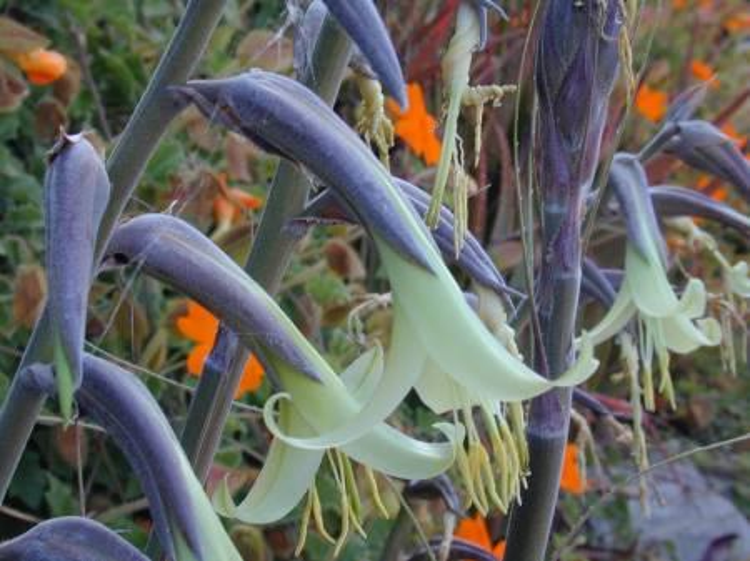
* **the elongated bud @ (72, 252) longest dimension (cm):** 3.1
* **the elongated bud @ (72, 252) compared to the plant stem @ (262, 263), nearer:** elongated bud
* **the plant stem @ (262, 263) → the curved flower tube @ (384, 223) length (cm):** 5.5
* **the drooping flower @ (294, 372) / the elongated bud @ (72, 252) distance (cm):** 4.1
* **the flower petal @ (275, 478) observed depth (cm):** 26.6
